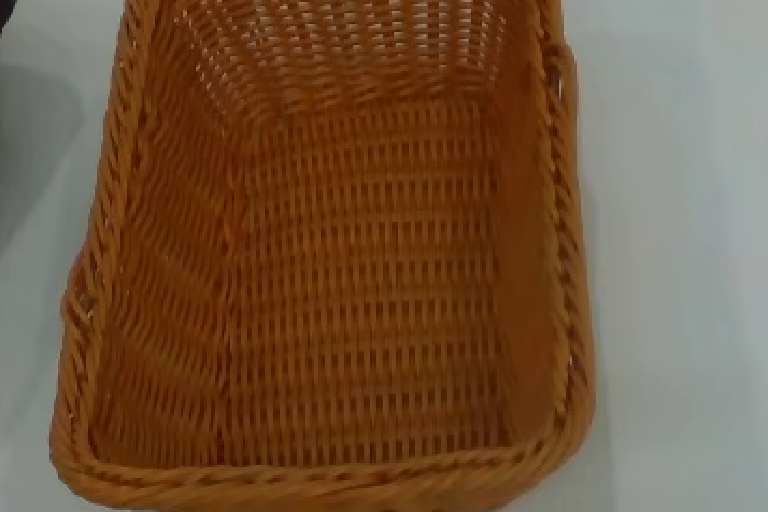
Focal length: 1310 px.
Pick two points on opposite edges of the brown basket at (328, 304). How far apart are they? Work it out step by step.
Actual size ~ 19.8 cm
Opposite edges: (91, 228), (578, 199)
Size in pixels = sqrt((578 - 91)**2 + (228 - 199)**2) = 488 px
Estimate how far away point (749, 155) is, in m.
0.608
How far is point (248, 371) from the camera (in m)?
0.580
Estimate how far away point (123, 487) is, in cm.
46.9
